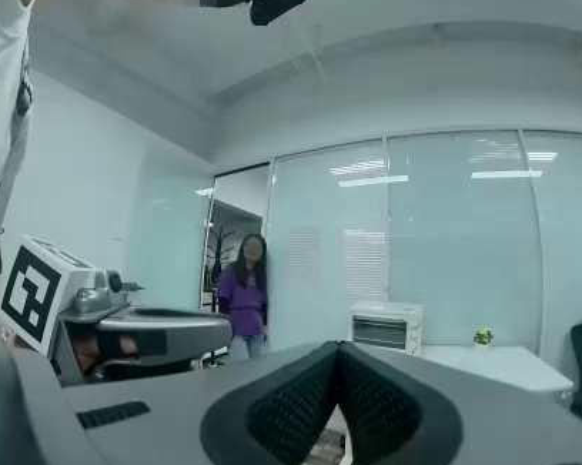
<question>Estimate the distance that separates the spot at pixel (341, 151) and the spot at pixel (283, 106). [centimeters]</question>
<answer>103</answer>
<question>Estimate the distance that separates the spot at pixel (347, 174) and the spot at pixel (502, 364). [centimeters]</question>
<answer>164</answer>
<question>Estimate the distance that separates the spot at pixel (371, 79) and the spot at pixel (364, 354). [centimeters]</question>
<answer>234</answer>
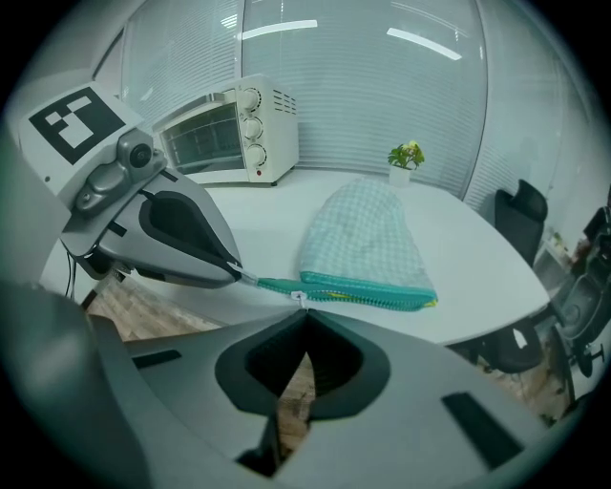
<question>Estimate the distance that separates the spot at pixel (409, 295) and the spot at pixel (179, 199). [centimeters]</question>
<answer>22</answer>
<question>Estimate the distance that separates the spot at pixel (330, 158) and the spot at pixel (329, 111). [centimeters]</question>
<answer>18</answer>
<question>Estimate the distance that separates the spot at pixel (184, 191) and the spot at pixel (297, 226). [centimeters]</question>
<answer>16</answer>
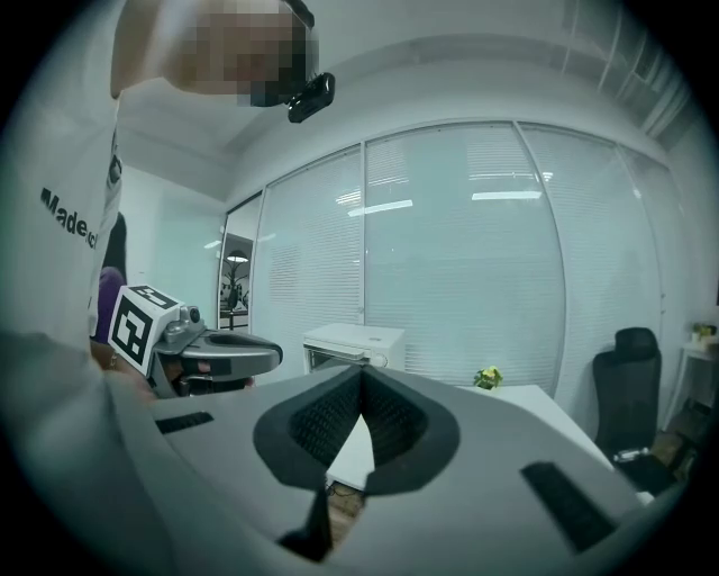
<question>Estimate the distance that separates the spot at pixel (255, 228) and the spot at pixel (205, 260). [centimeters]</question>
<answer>99</answer>
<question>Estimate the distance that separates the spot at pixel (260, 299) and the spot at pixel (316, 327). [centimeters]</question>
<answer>66</answer>
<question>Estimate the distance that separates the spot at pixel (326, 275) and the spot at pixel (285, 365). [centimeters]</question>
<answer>77</answer>
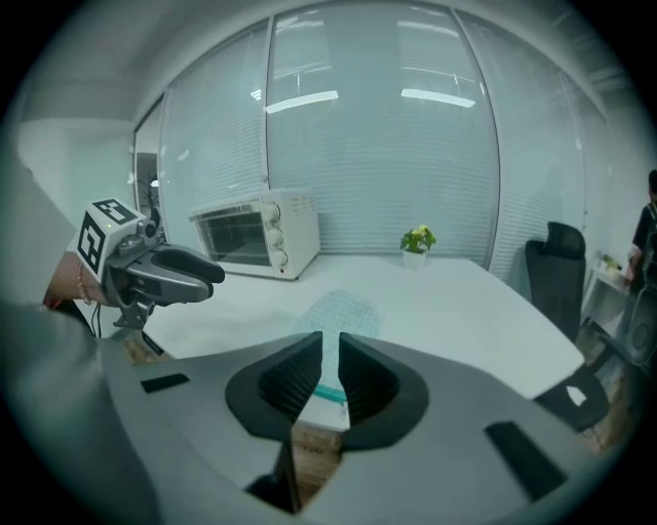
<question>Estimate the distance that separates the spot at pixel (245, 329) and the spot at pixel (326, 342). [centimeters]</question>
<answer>17</answer>
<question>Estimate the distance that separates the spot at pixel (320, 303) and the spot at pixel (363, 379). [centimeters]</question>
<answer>30</answer>
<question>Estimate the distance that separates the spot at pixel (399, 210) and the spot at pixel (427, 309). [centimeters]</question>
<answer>42</answer>
